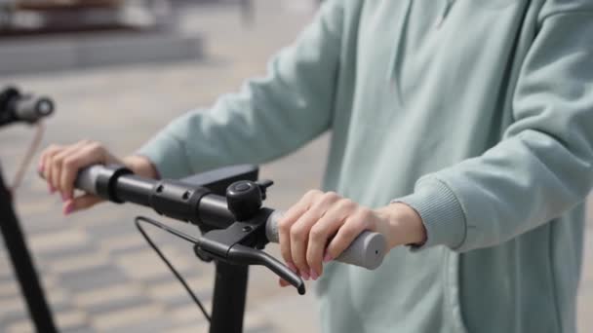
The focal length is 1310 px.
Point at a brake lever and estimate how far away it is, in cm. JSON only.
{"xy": [267, 262], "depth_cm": 120.3}
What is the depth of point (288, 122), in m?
1.80
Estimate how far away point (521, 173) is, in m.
1.39
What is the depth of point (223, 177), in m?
1.44
